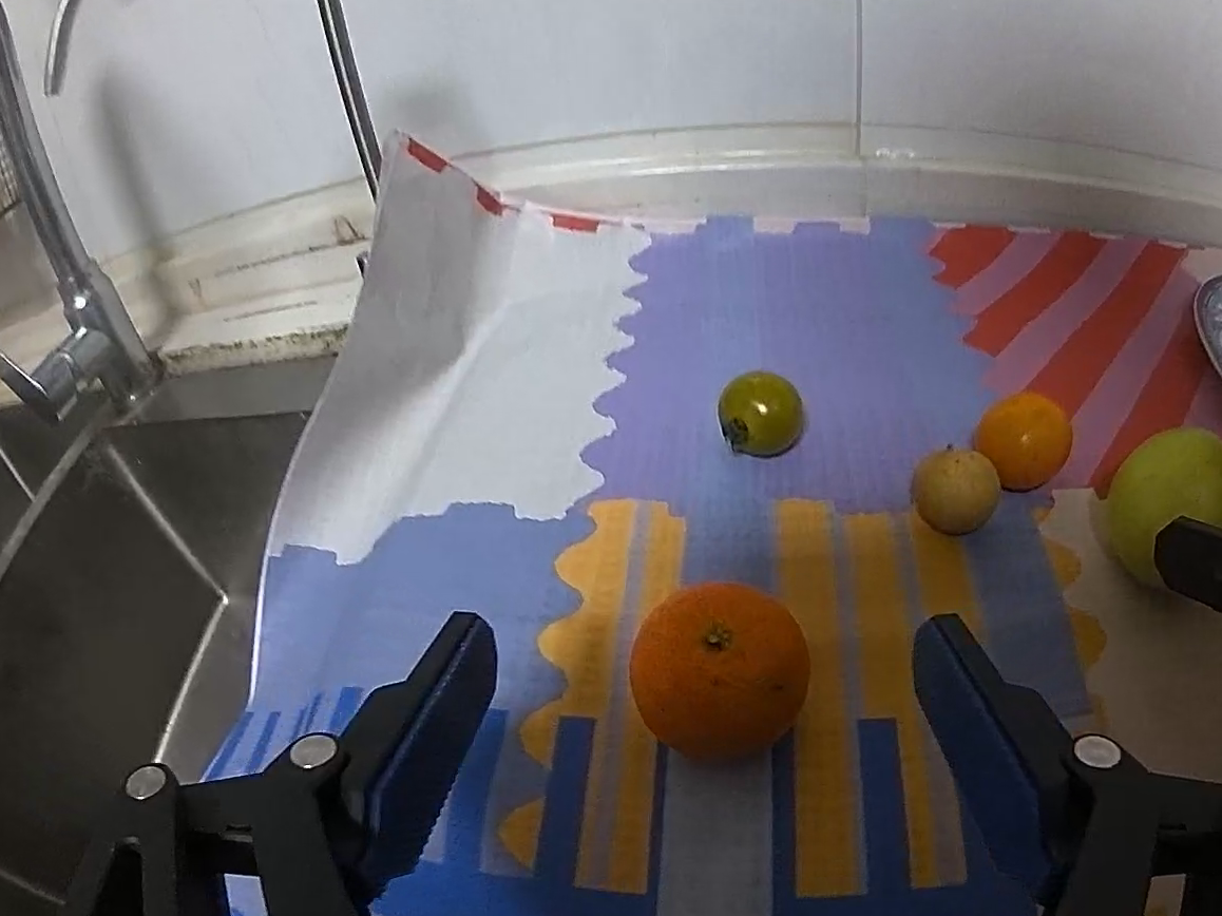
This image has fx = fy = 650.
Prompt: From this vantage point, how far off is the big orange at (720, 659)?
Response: Maybe 12.9 centimetres.

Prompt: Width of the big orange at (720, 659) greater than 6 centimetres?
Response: No

